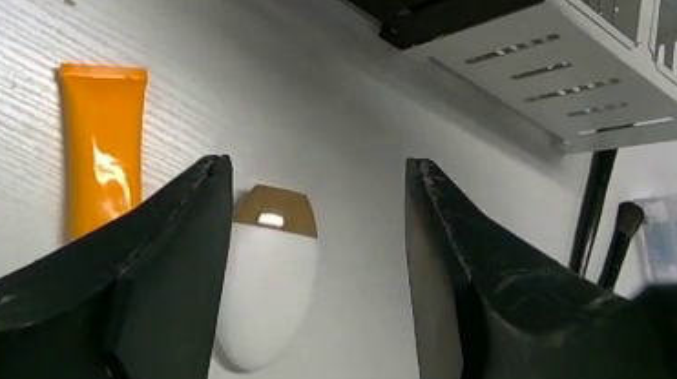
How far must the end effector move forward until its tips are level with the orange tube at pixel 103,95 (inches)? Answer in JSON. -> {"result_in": 6.0}
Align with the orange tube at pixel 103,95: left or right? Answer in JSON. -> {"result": "left"}
